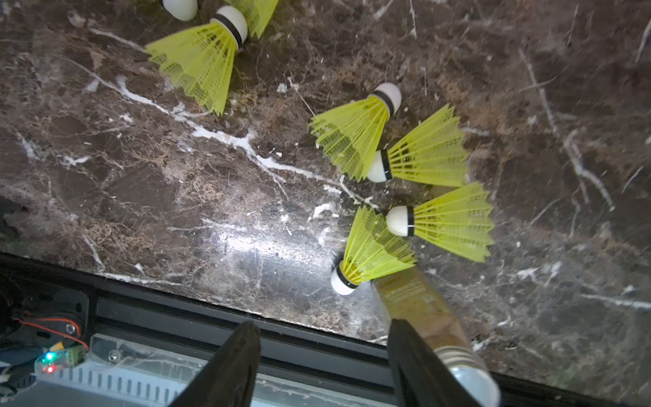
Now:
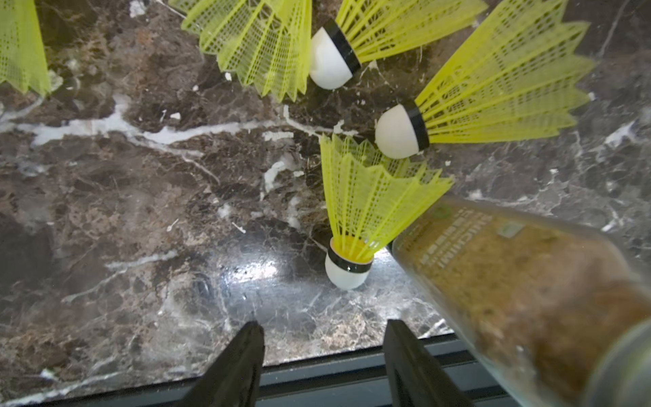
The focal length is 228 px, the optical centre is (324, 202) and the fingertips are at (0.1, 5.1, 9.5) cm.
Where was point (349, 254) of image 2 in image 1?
[348, 275]
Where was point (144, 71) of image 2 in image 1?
[271, 122]
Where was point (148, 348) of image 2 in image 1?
[205, 277]
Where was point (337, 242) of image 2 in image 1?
[345, 266]
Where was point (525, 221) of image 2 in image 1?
[436, 298]
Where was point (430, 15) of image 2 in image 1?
[435, 171]
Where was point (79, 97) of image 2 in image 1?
[229, 120]
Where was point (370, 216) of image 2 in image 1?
[369, 260]
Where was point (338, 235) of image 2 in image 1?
[347, 262]
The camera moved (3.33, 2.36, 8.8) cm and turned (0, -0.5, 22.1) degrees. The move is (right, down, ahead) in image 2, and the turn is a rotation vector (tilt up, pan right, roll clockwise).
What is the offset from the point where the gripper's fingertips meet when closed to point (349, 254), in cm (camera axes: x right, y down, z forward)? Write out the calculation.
In image 1: (348, 275)
Lens distortion: small, but non-square pixels can throw off triangulation
Estimated depth ≈ 12.1 cm
Right of the camera ≈ 1.3 cm
Down from the camera ≈ 2.6 cm
From the fingertips = (right, down, depth) − fingertips = (1.3, 2.6, 12.1) − (0.1, 5.1, 9.5) = (1.2, -2.5, 2.6) cm
Between the fingers? no
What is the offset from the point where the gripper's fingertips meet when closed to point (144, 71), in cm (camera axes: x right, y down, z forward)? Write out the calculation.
In image 1: (271, 122)
Lens distortion: small
Without the rotation = (271, 122) rotated by (0, 0.5, -22.1) degrees = (247, 148)
Shift in x = 247 − 144 = 103 px
Pixels from centre = 247 − 324 = -77 px
Depth = (focal length × move right − pixels from centre × move ahead) / shift = (228 × 3.33 − (-77) × 8.8) / 103 = (759.24 − (-677.6)) / 103 = 1436.84 / 103 = 13.9 cm
Right of the camera ≈ -11.0 cm
Down from the camera ≈ -7.4 cm
From the fingertips = (right, down, depth) − fingertips = (-11.0, -7.4, 13.9) − (0.1, 5.1, 9.5) = (-11.1, -12.5, 4.4) cm
Between the fingers? no
